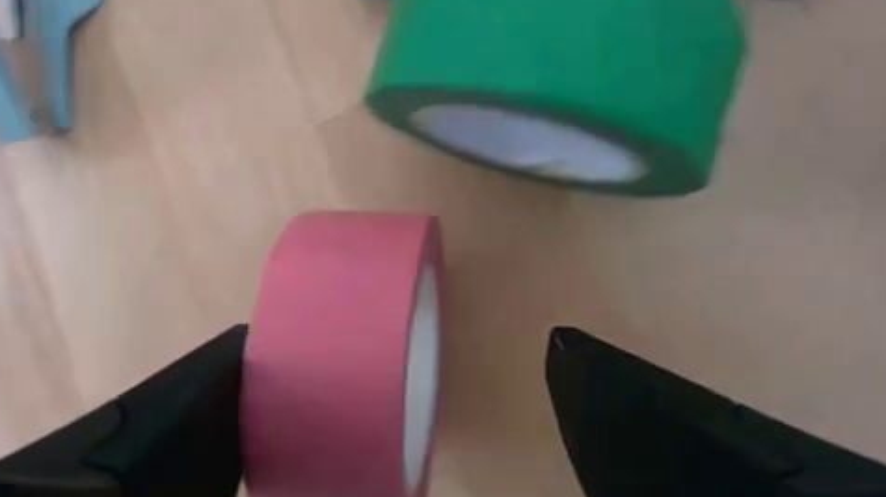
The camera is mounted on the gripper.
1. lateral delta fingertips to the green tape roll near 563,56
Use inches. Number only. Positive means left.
-0.7
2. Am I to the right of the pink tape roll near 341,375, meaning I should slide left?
yes
